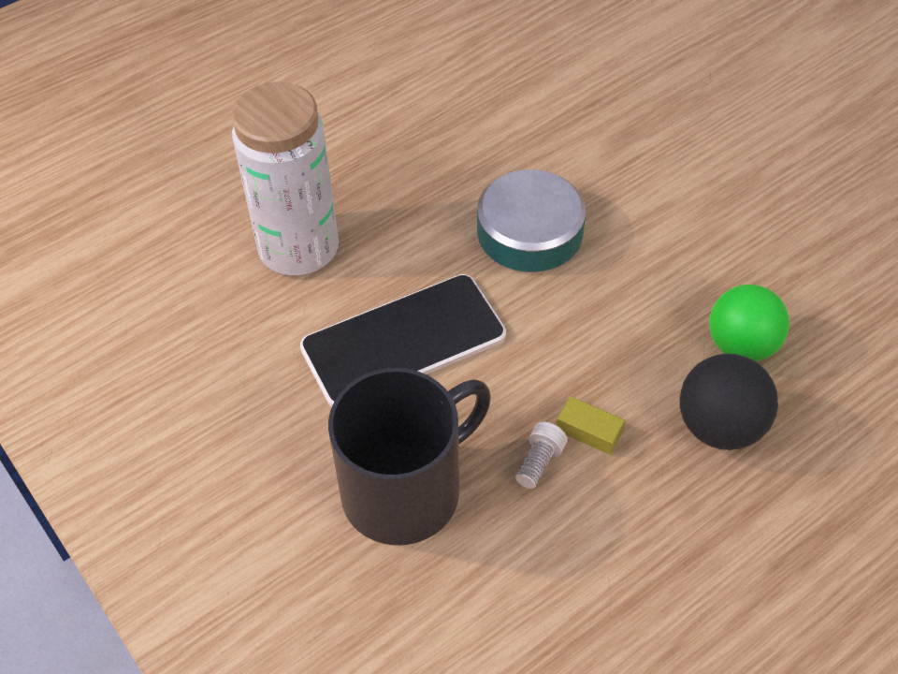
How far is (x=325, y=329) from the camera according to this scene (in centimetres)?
90.8

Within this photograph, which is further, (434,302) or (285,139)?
(434,302)

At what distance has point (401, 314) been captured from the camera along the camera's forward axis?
0.916 metres

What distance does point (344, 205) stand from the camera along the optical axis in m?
0.992

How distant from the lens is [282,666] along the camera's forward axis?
764 mm

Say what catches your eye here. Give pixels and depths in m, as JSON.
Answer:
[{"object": "jar", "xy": [285, 177], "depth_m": 0.853}]

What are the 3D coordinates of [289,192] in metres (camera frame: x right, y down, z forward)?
(-0.115, -0.104, 0.866)

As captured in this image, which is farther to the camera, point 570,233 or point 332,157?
point 332,157

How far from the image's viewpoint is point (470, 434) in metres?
0.838

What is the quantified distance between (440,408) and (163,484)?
0.207 meters

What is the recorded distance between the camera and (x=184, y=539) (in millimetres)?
817

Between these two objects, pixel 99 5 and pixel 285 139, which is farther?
pixel 99 5

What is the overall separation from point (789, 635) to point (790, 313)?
261 millimetres

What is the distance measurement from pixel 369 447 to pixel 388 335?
9.7 cm

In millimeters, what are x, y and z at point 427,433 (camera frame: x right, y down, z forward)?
(-15, 67, 837)

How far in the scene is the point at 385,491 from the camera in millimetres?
752

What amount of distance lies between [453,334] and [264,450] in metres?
0.165

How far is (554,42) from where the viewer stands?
43.52 inches
